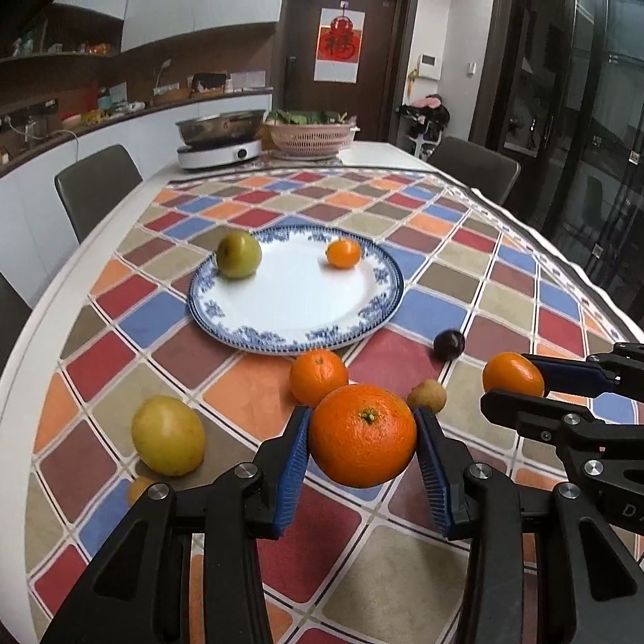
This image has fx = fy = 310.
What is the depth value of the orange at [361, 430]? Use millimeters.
approximately 94 mm
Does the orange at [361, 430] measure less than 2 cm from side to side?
no
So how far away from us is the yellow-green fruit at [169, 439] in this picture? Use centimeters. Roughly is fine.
approximately 14 cm
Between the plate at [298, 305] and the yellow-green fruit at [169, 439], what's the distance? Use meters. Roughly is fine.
approximately 0.17 m
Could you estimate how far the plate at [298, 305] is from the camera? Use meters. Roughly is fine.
approximately 0.28 m
